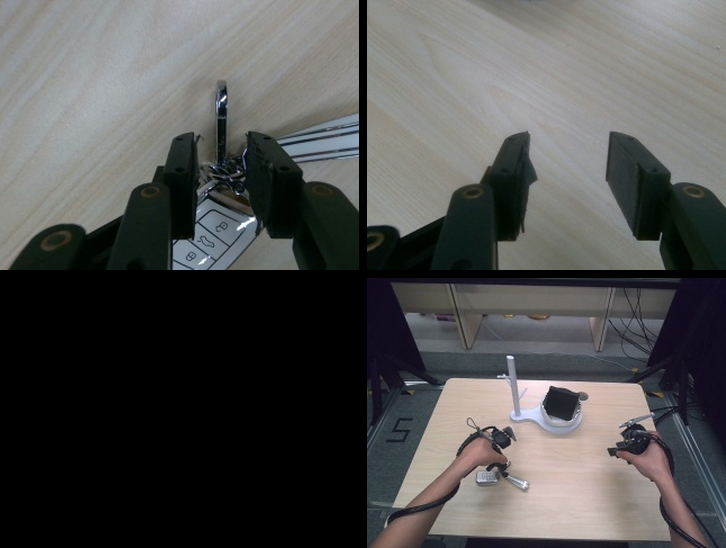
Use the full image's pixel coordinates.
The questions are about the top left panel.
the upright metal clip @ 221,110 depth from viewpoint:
0.095 meters
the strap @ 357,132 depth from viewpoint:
0.114 meters
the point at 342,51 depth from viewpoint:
0.113 meters
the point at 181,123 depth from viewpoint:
0.125 meters
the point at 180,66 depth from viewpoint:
0.120 meters
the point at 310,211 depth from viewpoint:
0.059 meters
